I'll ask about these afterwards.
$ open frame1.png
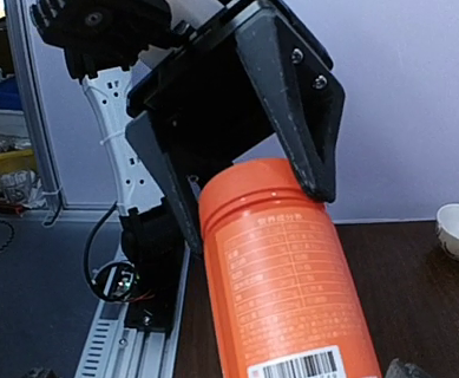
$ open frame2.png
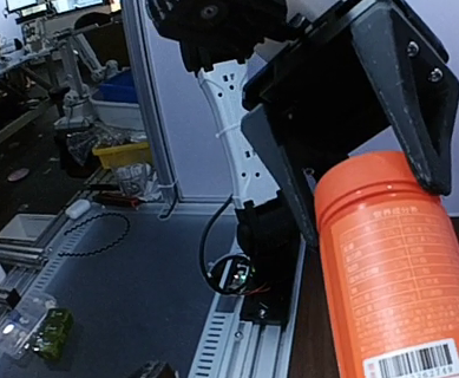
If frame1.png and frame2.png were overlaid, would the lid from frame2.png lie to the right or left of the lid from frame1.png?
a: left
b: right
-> b: right
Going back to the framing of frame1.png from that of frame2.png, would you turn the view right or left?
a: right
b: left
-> a: right
